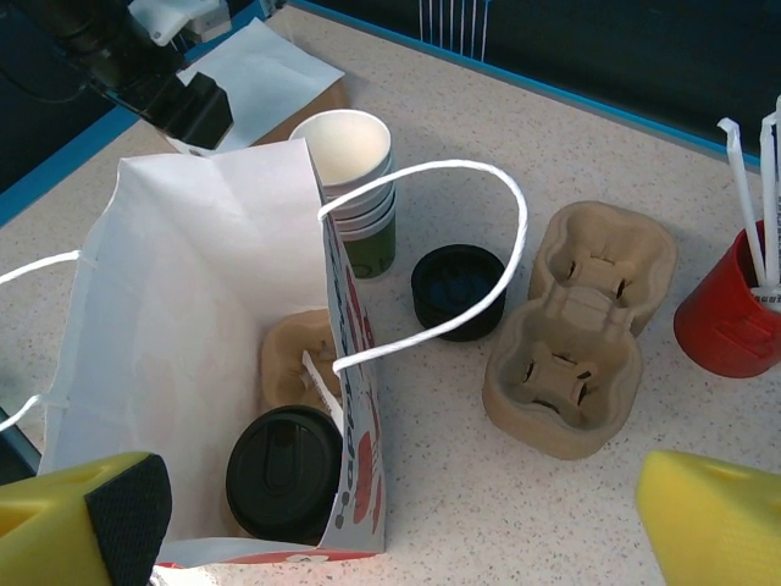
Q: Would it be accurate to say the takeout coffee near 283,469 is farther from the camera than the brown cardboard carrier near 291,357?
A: no
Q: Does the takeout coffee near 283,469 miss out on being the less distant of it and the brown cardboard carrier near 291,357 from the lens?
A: no
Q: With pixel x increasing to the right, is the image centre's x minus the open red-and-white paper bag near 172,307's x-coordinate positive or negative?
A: positive
